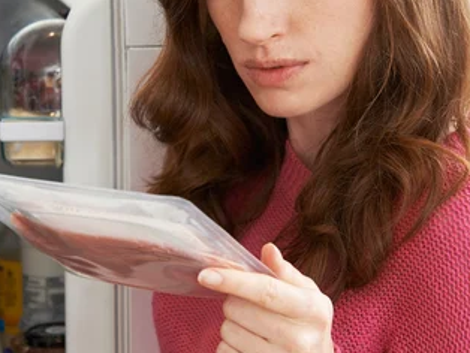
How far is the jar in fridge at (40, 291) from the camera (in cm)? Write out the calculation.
Edges: (23, 242), (24, 331)
Physical size ~ 12.3 cm
Size in pixels = sqrt((24 - 23)**2 + (331 - 242)**2) = 89 px
Focal length ~ 1230 px
Depth = focal length * physical size / size in pixels = 1230 * 12.3 / 89 = 170.0 cm
